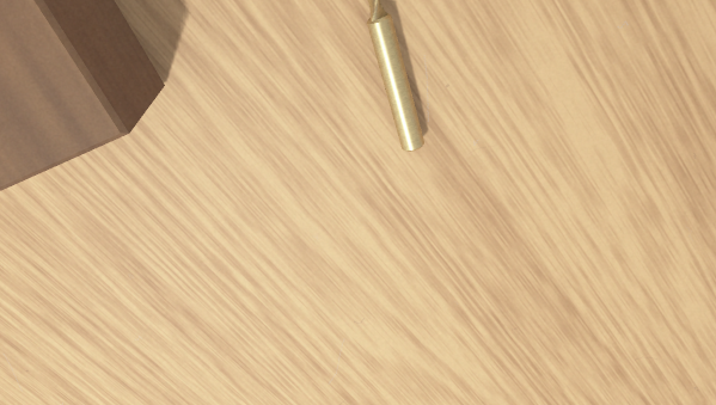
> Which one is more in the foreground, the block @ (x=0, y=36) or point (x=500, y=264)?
block @ (x=0, y=36)
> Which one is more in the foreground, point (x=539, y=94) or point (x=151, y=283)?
point (x=539, y=94)
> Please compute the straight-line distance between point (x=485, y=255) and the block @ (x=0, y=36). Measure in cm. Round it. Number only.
16
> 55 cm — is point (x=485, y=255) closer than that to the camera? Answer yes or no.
Yes.
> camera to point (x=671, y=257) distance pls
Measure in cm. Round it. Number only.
23
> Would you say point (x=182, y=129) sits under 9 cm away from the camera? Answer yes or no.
No.
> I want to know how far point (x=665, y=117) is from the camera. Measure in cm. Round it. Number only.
20
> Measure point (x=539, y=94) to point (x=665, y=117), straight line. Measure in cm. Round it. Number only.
4
